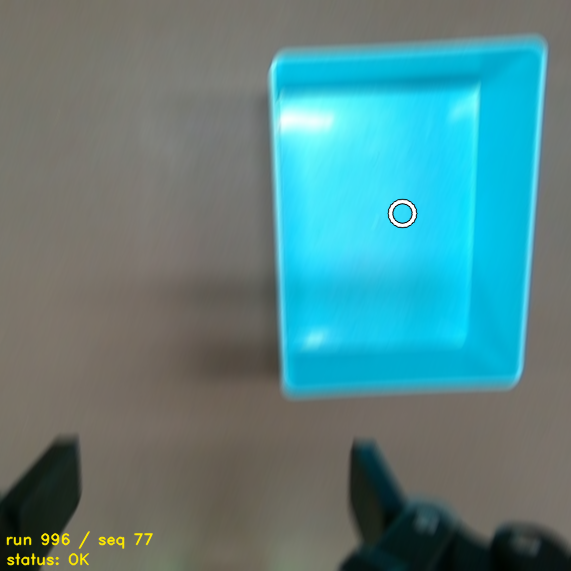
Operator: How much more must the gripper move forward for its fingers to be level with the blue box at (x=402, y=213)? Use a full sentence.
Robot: The axial distance from the jaws to the blue box at (x=402, y=213) is 37.2 cm.
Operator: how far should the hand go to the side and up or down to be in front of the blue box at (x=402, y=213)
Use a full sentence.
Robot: To aim the arm at the blue box at (x=402, y=213), jog it 18.9 cm to the right and 10.1 cm up.
